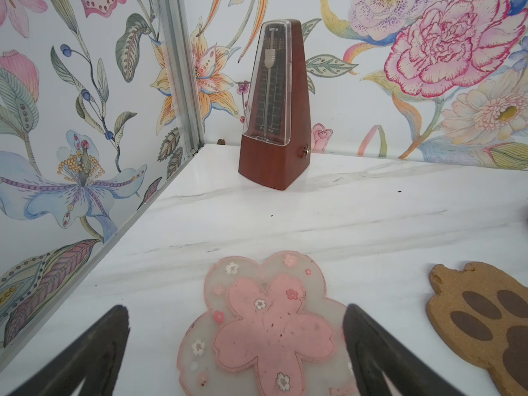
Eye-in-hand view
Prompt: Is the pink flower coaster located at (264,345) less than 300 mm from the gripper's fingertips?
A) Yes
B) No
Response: A)

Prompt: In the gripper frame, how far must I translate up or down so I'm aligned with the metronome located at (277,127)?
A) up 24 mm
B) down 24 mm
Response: A)

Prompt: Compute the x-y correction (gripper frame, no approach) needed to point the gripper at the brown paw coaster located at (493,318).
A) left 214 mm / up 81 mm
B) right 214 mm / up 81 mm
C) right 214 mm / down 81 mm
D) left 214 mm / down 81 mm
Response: C)

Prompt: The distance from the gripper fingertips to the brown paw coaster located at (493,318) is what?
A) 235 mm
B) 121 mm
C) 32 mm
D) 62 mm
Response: A)

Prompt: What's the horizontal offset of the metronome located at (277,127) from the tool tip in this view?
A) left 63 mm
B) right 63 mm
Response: B)

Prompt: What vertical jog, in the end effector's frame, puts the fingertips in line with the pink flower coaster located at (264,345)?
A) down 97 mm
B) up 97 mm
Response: A)

